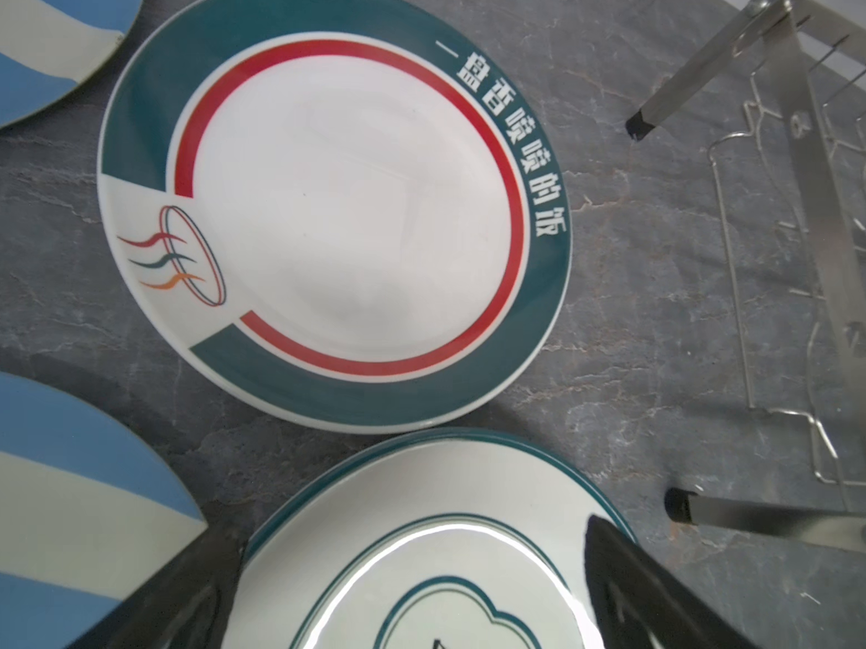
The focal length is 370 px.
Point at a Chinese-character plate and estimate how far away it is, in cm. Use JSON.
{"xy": [334, 204], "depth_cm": 17.2}
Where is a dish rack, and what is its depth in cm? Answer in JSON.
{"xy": [850, 237], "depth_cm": 15.2}
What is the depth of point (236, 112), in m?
0.165
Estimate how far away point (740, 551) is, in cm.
20.4
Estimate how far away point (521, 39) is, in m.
0.248
